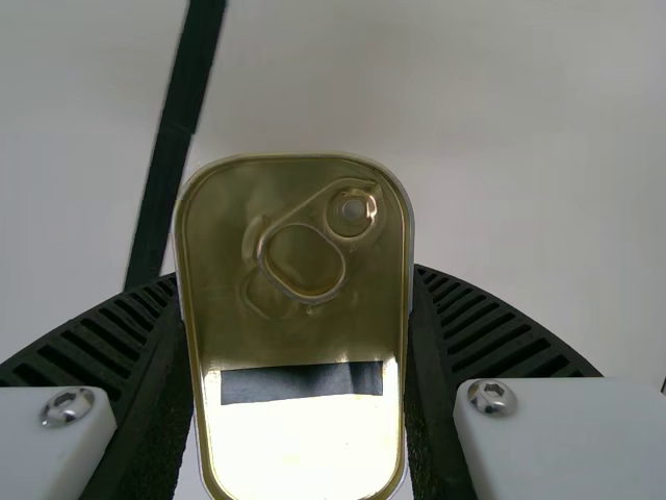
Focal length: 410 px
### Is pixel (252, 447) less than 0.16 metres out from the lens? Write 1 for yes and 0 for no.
1

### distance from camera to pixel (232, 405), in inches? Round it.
4 inches

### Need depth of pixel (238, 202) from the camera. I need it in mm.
93 millimetres

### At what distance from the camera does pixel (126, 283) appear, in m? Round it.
0.22 metres

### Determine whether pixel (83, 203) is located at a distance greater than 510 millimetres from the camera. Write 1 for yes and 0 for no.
0

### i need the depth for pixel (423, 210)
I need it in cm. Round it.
23 centimetres

